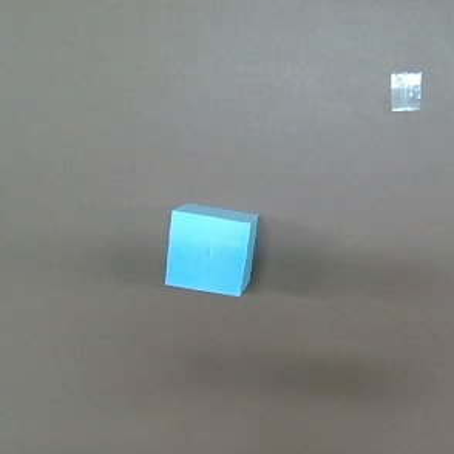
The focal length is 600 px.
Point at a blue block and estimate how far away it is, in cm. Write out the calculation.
Location: (210, 249)
Endpoints: (167, 244), (253, 256)
Size in pixels = √((253 - 167)² + (256 - 244)²) = 87 px
Real size ≈ 6.8 cm
Depth = focal length × real size / size in pixels = 600 × 6.8 / 87 = 46.9 cm
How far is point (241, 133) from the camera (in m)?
0.50
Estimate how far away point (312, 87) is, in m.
0.49
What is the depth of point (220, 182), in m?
0.51
